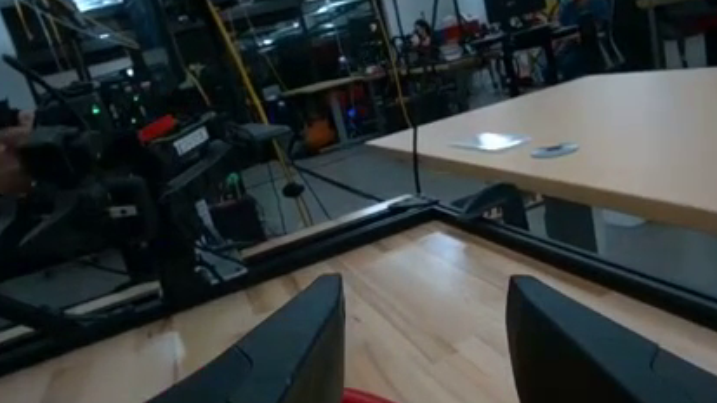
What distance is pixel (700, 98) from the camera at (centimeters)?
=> 99.7cm
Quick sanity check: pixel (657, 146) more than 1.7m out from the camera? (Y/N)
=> N
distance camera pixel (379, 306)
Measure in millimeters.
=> 591mm
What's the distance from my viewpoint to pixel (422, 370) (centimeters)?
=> 45.9cm
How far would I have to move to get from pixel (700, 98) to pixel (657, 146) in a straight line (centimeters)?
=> 31.8cm
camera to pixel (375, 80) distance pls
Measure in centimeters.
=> 588.0cm
